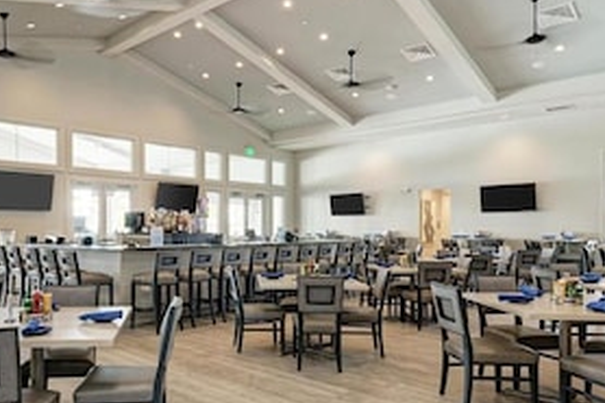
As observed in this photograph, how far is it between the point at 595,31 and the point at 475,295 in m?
7.26

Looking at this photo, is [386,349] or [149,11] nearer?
[386,349]

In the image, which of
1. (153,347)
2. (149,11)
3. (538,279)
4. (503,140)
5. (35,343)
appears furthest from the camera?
(503,140)

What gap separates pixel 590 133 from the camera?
41.9 ft

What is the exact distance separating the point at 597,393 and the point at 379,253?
6.38m

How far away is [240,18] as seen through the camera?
10518 millimetres

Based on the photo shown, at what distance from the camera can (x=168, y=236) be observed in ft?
24.6

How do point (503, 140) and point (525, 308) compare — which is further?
point (503, 140)

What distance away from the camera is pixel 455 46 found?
1034 cm

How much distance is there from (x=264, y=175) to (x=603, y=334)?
10897 mm

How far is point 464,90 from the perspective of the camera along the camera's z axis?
41.8ft

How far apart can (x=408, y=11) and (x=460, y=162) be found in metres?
5.79

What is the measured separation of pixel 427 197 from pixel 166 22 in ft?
26.1

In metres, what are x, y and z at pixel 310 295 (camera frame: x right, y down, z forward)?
(0.02, 0.87, 5.15)

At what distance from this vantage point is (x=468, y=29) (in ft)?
33.9

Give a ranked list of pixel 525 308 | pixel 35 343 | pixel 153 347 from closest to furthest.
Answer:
pixel 35 343 → pixel 525 308 → pixel 153 347

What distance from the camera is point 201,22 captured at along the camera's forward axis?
10.2m

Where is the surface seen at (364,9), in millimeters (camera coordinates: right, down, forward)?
(917, -3201, 9774)

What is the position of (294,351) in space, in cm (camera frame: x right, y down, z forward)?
(-12, 148, 543)

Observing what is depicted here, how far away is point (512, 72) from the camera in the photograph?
11.9m

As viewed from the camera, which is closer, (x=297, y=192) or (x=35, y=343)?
(x=35, y=343)

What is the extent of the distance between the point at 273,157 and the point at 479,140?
5.62 metres

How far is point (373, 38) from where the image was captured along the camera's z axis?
10.7 meters
